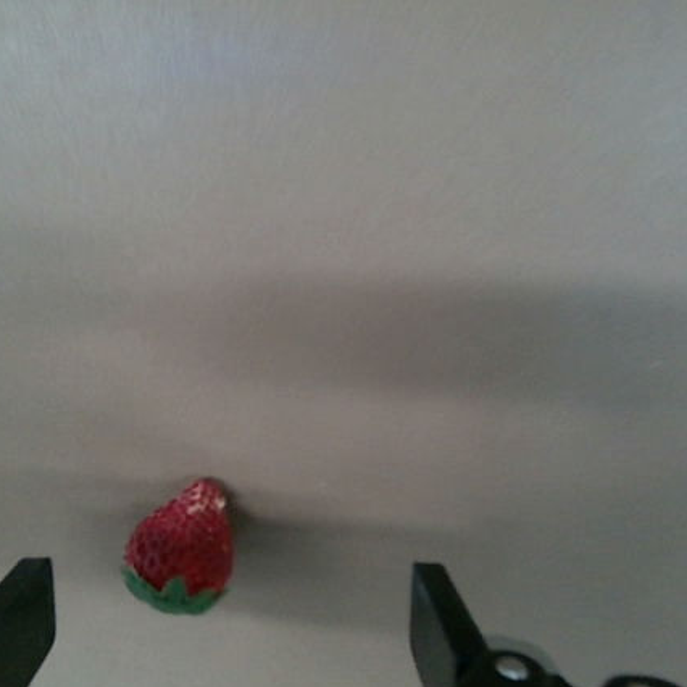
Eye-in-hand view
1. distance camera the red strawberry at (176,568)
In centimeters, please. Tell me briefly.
The depth of the red strawberry at (176,568) is 17.5 centimeters.
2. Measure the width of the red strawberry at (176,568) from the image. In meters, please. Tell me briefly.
The width across the red strawberry at (176,568) works out to 0.033 meters.
